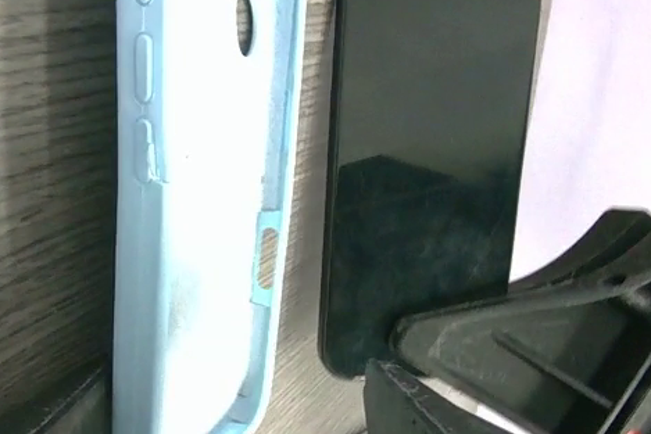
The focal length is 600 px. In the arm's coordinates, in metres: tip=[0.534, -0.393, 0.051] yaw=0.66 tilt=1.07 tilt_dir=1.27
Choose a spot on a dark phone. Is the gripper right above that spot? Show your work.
Dark phone: pixel (401, 171)
Where the gripper would land: (189, 349)
Offset right in the image ~ 0.105 m
Offset up in the image ~ 0.035 m
Image right, in the arm's axes = (cos(yaw), sin(yaw)) = (cos(0.66), sin(0.66)) = (0.790, 0.613)
Image up, in the arm's axes = (-sin(yaw), cos(yaw)) = (-0.613, 0.790)
Move = offset right * image right + offset up * image up = 0.105 * (0.790, 0.613) + 0.035 * (-0.613, 0.790) = (0.061, 0.092) m
Goal = tip + move = (0.534, -0.393) + (0.061, 0.092) = (0.595, -0.301) m
Length of the move = sqrt(0.061**2 + 0.092**2) = 0.110 m
Lined up (within 0.02 m)? 0.110 >= 0.02, so no
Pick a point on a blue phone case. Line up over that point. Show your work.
Blue phone case: pixel (206, 96)
Where the gripper would land: (189, 349)
Offset right in the image ~ 0.008 m
Offset up in the image ~ 0.063 m
Image right, in the arm's axes = (cos(yaw), sin(yaw)) = (cos(0.66), sin(0.66)) = (0.790, 0.613)
Image up, in the arm's axes = (-sin(yaw), cos(yaw)) = (-0.613, 0.790)
Move = offset right * image right + offset up * image up = 0.008 * (0.790, 0.613) + 0.063 * (-0.613, 0.790) = (-0.032, 0.055) m
Goal = tip + move = (0.534, -0.393) + (-0.032, 0.055) = (0.502, -0.338) m
Length of the move = sqrt((-0.032)**2 + 0.055**2) = 0.064 m
Lined up already (within 0.02 m)? 0.064 >= 0.02, so no
